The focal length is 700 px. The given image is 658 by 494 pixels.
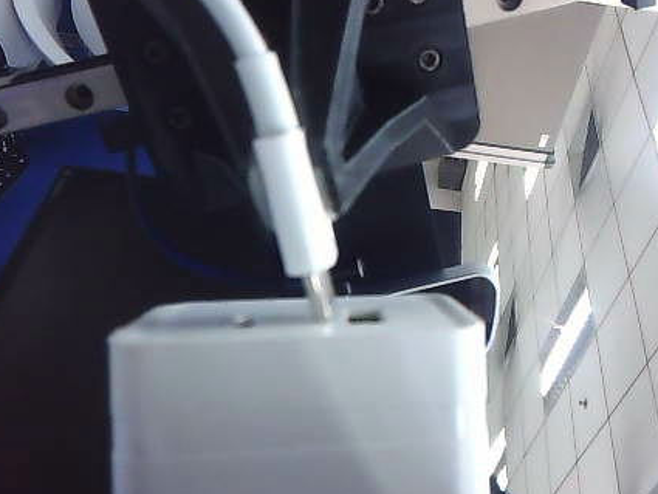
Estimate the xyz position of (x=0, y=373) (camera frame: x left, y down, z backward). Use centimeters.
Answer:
(22.8, 8.8, -52.0)

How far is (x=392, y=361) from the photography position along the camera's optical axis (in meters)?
0.10

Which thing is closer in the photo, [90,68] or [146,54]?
[146,54]

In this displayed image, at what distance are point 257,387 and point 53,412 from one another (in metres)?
0.45

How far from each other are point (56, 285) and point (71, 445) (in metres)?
0.14

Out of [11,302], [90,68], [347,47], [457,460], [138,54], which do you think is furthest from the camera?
[11,302]

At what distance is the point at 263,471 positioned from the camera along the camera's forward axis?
98 millimetres

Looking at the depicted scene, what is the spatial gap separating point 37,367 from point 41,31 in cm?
40.9

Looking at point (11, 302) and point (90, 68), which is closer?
point (90, 68)

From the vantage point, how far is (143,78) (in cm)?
15.8

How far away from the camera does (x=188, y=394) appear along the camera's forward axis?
97mm

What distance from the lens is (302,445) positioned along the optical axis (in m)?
0.10

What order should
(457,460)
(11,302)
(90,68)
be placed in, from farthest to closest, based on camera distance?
(11,302)
(90,68)
(457,460)

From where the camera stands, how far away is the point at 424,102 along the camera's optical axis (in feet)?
0.53

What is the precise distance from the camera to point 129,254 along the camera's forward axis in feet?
1.94

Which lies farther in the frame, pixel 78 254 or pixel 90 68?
pixel 78 254

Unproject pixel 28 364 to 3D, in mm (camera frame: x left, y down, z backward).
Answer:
(212, 83, -525)

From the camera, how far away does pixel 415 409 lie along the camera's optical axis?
0.318 ft

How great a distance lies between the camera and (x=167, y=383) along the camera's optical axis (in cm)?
9.6

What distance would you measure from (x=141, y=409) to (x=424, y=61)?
0.333 ft

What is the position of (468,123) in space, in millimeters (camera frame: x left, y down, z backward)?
(-33, -30, -165)

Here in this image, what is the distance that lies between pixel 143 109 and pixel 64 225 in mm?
485
